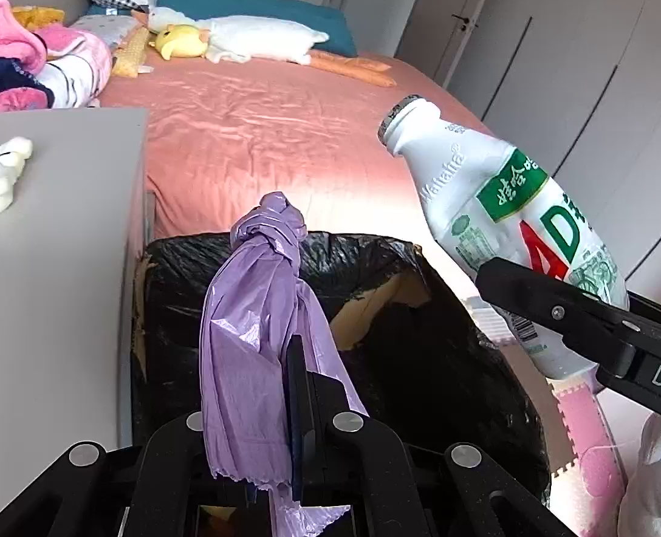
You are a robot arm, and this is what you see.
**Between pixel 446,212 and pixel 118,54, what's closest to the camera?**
pixel 446,212

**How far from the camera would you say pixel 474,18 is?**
2.07 m

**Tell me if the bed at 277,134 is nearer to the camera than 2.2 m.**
yes

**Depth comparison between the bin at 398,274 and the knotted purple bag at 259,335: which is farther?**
the bin

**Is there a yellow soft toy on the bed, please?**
Yes, there is.

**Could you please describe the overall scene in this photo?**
The photo shows a bedroom with a bed covered in coral-pink bedding, with soft toys and pillows on it. In the foreground, black grippers hold a knotted purple plastic bag and a white bottle near a container lined with a black bag. Pale cupboards stand along the right side of the room.

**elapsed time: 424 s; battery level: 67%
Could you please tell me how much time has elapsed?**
The elapsed time is 424 seconds.

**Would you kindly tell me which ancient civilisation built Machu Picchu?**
The Inca civilisation.

